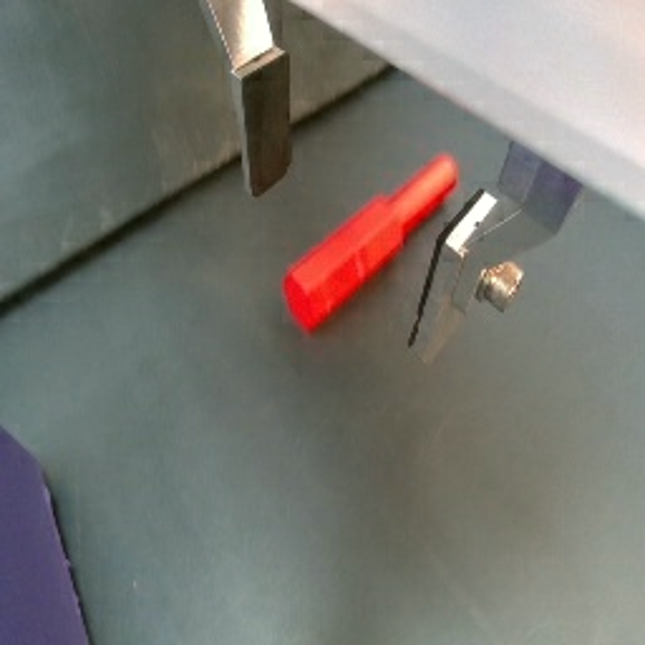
**Question:** how far away is the surface at (84, 449) from the camera in this shot
**Answer:** Its depth is about 15.1 cm.

**Question:** What depth does the camera see the surface at (230, 144) at?
**Answer:** It's about 22.5 cm away.

**Question:** Find the distance between the surface at (149, 26) and the surface at (84, 449).
**Answer:** That's roughly 16.1 cm.

**Question:** I need to know if the surface at (149, 26) is closer than 15 cm to the camera.
**Answer:** No.

**Question:** What depth does the camera see the surface at (149, 535) at?
**Answer:** That's 13.4 cm.

**Question:** How far apart, point to point, are the surface at (515, 404) and the surface at (79, 280)?
**Answer:** Around 20.4 cm, point to point.

